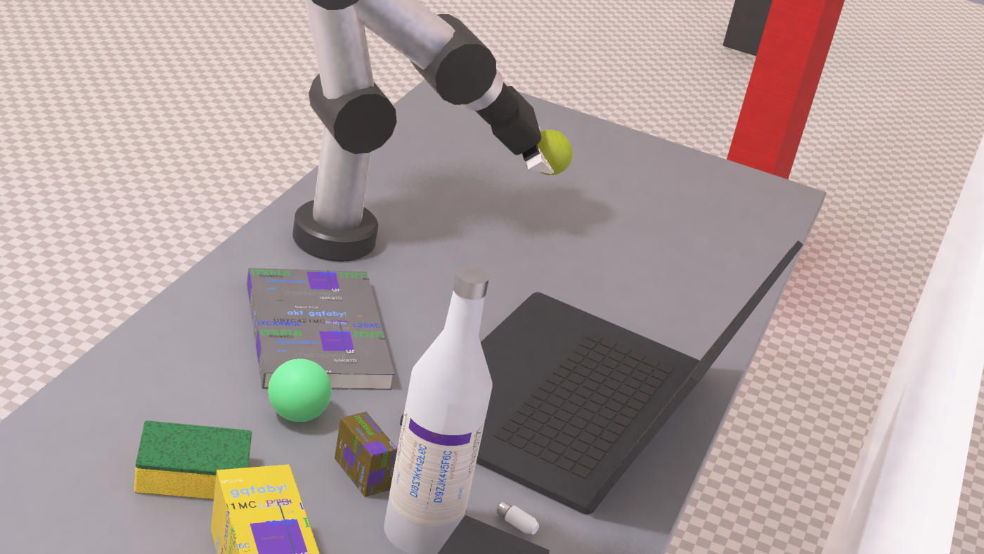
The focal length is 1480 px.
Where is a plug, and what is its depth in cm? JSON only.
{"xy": [518, 518], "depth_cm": 148.5}
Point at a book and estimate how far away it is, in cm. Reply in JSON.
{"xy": [319, 325], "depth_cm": 169.8}
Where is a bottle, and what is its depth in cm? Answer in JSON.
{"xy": [441, 426], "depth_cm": 135.3}
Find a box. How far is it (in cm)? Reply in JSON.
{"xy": [365, 453], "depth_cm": 147.6}
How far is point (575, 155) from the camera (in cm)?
224.3
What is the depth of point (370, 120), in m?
1.776
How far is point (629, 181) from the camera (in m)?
2.200
